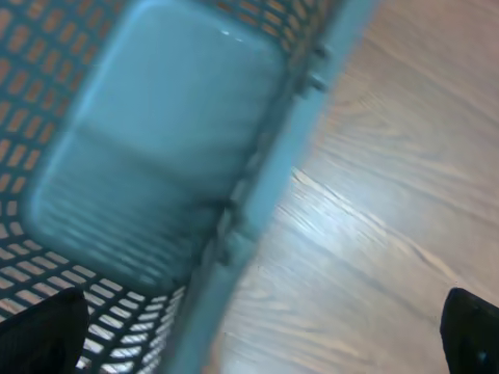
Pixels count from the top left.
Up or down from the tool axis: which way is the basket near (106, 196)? down
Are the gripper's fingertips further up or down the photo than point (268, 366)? up
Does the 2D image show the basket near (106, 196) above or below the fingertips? above
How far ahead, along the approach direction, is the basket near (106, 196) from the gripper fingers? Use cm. 30.8
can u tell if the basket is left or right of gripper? left
